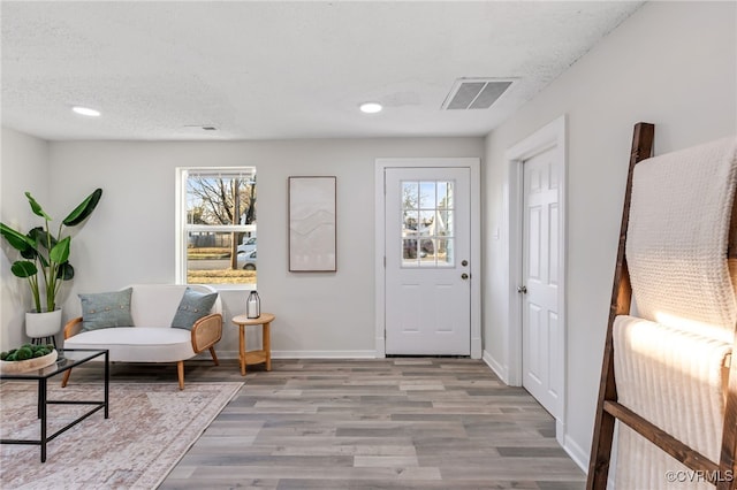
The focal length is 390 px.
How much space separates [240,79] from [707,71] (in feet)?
8.03

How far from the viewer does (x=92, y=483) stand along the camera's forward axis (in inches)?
81.9

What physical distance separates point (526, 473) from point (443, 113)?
2.66m

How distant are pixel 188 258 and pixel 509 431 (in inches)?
143

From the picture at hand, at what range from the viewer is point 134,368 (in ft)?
12.9

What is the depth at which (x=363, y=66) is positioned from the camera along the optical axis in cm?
240

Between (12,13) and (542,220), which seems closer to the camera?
(12,13)

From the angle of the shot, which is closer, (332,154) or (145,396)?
(145,396)

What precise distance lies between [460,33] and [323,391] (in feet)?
9.20

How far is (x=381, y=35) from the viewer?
203cm

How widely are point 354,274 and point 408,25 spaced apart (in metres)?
2.72

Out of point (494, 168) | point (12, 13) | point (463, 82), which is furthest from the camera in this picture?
point (494, 168)

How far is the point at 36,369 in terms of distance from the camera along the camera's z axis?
2480mm

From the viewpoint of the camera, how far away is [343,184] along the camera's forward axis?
4238mm

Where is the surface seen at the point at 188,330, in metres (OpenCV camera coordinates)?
(-1.71, 0.82, 3.73)

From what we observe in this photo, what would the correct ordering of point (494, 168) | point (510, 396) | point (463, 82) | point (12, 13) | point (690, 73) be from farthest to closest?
point (494, 168)
point (510, 396)
point (463, 82)
point (12, 13)
point (690, 73)

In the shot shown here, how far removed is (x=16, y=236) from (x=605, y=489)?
4.92 m

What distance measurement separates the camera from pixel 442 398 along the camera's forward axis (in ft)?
10.4

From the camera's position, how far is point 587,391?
2195mm

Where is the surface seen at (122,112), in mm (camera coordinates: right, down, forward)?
(-2044, -1106, 3262)

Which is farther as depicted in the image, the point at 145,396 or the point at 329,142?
the point at 329,142

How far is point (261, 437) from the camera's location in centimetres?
256

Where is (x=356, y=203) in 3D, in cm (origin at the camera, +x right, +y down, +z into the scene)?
(-13, -45, 424)
